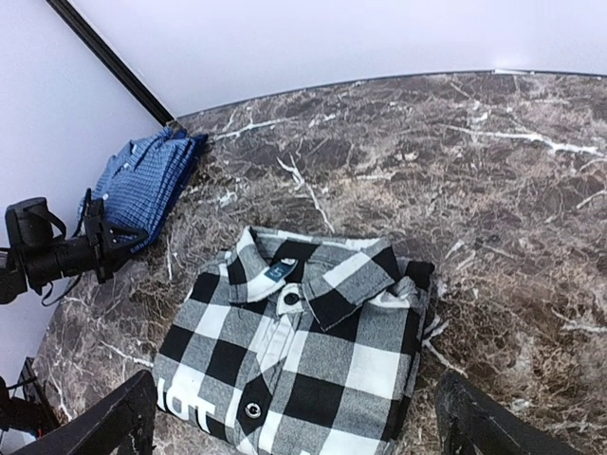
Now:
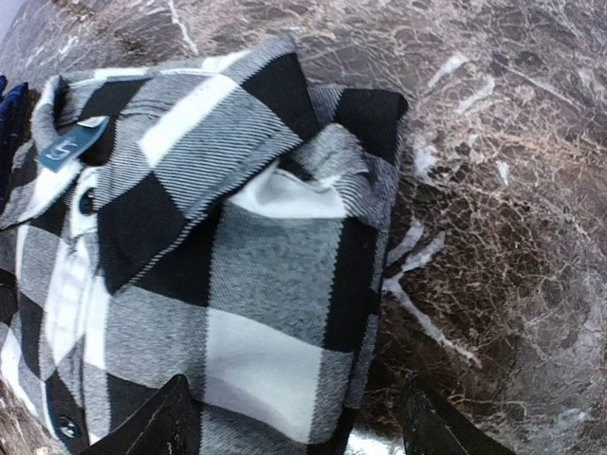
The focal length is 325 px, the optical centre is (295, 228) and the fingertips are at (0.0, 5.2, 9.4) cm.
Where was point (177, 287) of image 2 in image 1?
[342, 334]
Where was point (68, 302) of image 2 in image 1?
[277, 342]
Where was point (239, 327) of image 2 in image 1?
[366, 351]
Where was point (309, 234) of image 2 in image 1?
[396, 314]
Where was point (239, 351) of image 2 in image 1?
[365, 361]
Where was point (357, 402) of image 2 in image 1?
[410, 393]
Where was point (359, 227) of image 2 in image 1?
[414, 312]
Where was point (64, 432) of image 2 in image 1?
[246, 413]
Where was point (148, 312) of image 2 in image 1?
[328, 344]
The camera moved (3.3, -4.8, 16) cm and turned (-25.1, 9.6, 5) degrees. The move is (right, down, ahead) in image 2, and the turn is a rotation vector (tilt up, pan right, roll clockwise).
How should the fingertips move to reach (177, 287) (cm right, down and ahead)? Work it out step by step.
Same point in image 1: (342, 334)
Lens distortion: too large to triangulate
Depth ≈ 9.5 cm
Right of the camera ≈ -3.6 cm
Down from the camera ≈ 1.8 cm
From the fingertips = (right, down, depth) - fingertips = (-3.6, 1.8, 9.5) - (0.0, 5.2, 9.4) = (-3.6, -3.4, 0.1) cm
Would the fingertips close on that exact spot? no
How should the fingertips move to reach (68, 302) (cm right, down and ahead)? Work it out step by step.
Same point in image 1: (277, 342)
Lens distortion: too large to triangulate
Depth ≈ 10.6 cm
Right of the camera ≈ -9.1 cm
Down from the camera ≈ 3.0 cm
From the fingertips = (right, down, depth) - fingertips = (-9.1, 3.0, 10.6) - (0.0, 5.2, 9.4) = (-9.1, -2.2, 1.2) cm
Would the fingertips close on that exact spot? no
